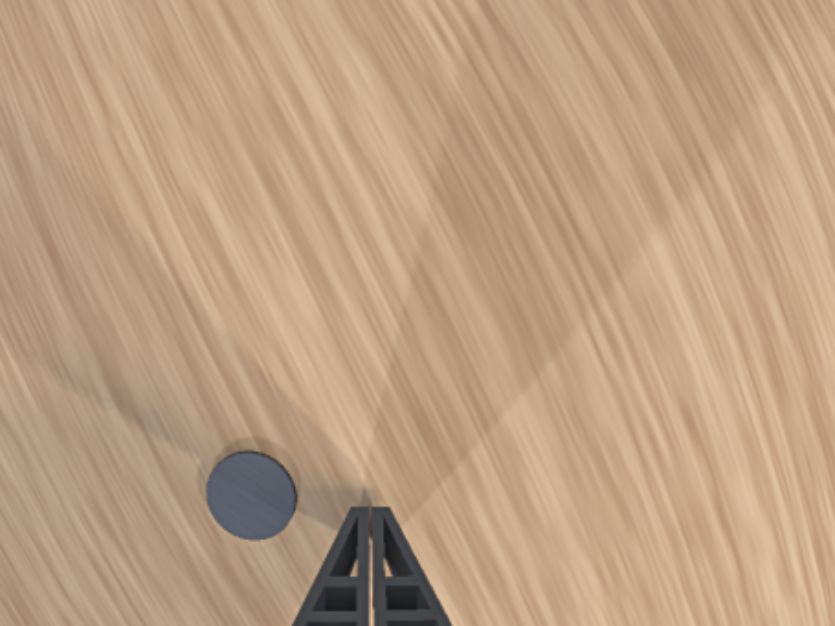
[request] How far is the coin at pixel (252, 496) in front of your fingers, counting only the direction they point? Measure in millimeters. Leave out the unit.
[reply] 6
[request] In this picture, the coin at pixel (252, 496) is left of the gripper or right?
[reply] left
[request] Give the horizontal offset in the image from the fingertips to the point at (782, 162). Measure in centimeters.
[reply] right: 10.2
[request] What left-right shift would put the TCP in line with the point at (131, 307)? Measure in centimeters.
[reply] left: 5.9
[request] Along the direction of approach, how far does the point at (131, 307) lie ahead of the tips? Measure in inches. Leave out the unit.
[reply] 1.2
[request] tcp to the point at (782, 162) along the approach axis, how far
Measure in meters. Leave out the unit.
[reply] 0.032
